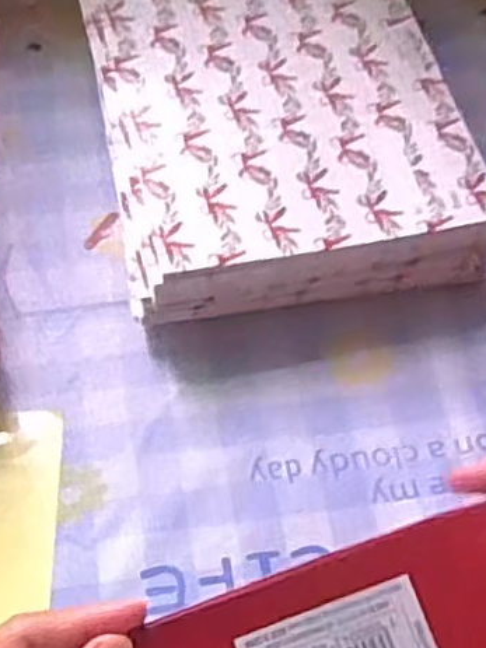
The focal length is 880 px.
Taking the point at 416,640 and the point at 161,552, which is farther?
the point at 161,552

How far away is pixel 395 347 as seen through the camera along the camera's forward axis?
458 millimetres

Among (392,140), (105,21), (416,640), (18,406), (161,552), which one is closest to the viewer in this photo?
(416,640)

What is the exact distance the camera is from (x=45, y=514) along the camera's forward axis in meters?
0.40

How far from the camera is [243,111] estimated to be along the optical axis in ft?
1.64

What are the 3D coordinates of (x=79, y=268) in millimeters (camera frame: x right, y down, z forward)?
(-89, -29, 495)

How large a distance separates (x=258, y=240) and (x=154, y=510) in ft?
0.46

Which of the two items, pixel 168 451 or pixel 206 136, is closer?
pixel 168 451

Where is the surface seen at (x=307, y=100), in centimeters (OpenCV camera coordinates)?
(3.5, -11.7, 50.5)

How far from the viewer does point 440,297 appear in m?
0.47

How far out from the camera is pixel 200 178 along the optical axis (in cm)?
46.8

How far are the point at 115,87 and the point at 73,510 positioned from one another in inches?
9.36

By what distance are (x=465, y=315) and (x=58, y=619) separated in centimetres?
27.1

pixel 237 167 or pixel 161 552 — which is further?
pixel 237 167

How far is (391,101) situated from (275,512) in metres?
0.24

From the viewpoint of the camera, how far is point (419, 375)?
0.45 meters

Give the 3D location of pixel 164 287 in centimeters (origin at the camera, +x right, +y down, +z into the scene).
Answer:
(-3.8, -1.6, 43.5)

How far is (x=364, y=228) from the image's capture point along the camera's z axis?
0.45 m

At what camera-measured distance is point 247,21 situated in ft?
1.78

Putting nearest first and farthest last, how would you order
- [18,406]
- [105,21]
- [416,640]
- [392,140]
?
[416,640] < [18,406] < [392,140] < [105,21]

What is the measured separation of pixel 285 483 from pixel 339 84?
0.23 m

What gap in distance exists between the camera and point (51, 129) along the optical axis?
55.7 centimetres

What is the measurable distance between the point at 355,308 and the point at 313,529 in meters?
0.13
